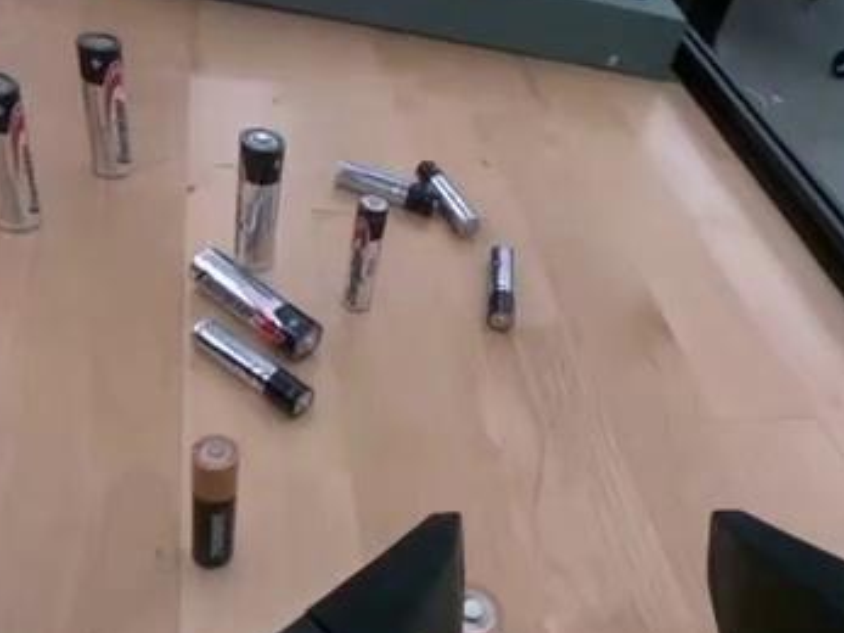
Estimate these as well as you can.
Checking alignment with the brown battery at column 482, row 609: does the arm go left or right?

It's left for the brown battery at column 482, row 609.

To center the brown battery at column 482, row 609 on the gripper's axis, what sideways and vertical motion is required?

It's 0.6 in left and 1.5 in down.

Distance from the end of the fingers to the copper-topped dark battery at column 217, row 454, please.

Looks like 4.0 in.

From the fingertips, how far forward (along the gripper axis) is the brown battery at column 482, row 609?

Looks like 1.6 in.

